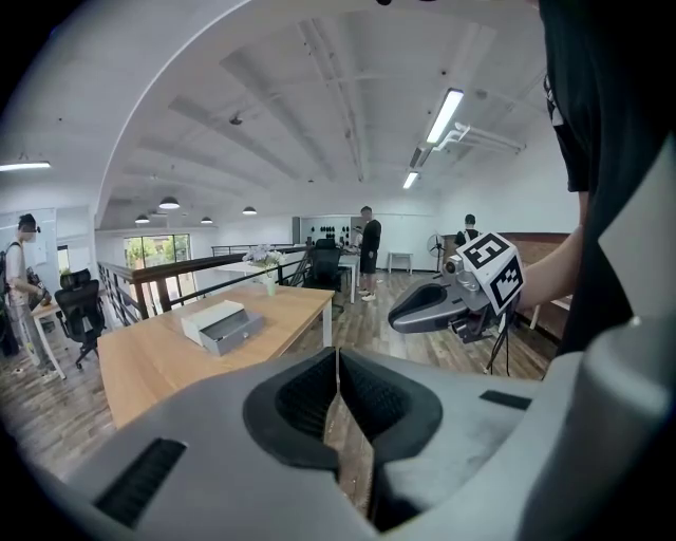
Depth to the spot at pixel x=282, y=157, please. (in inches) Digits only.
160.8
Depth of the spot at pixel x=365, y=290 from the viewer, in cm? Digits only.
330.4
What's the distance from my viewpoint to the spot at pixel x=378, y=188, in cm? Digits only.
537.1
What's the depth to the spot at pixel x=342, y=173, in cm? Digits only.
519.6
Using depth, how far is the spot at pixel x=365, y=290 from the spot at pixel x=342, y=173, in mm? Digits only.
4320
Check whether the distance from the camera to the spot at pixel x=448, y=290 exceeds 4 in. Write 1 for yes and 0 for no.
1
